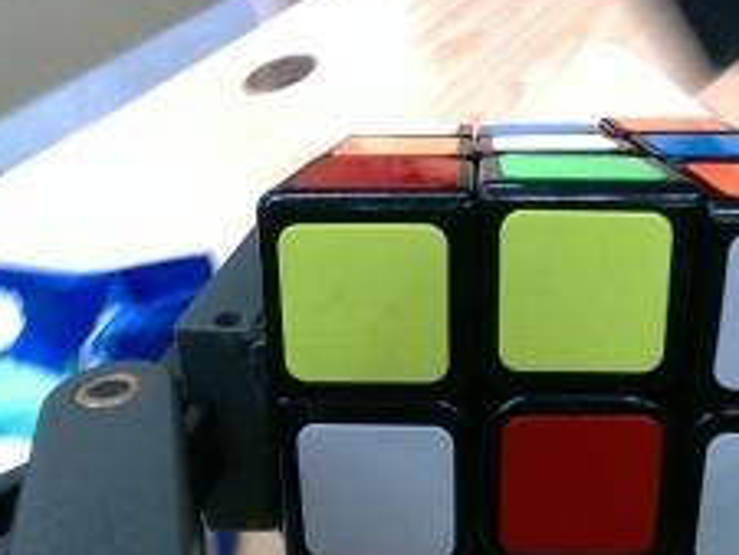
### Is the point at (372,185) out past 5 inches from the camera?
No

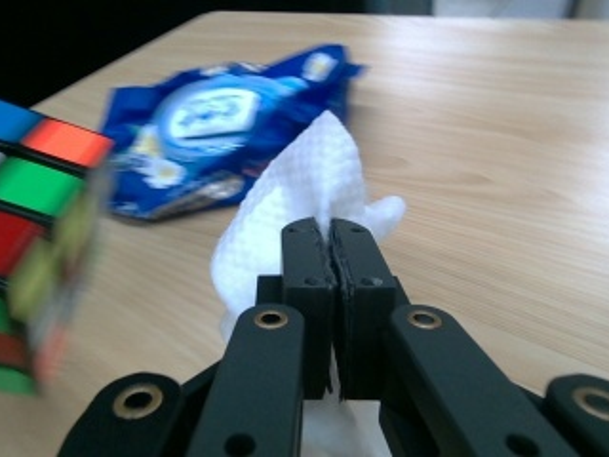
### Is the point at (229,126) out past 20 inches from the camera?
No

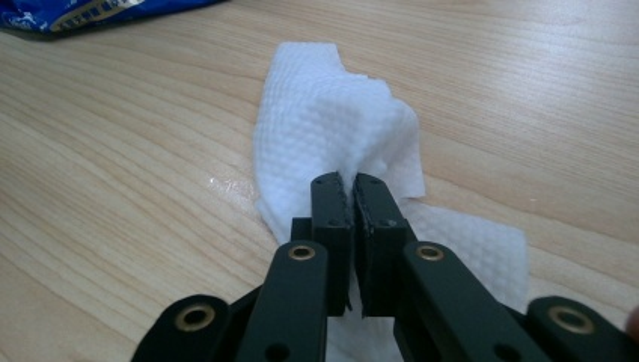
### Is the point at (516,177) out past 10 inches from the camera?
No

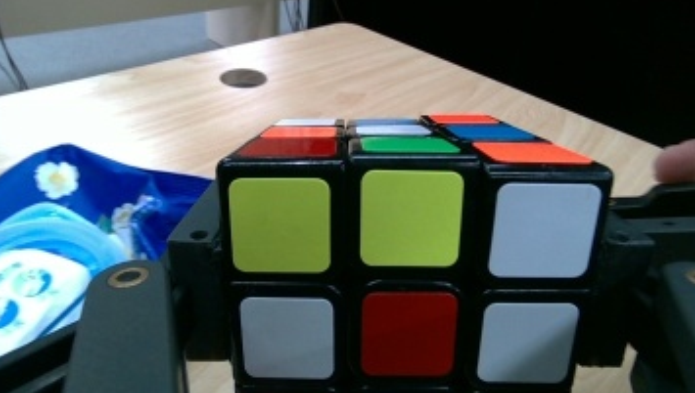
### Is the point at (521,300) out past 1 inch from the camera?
Yes

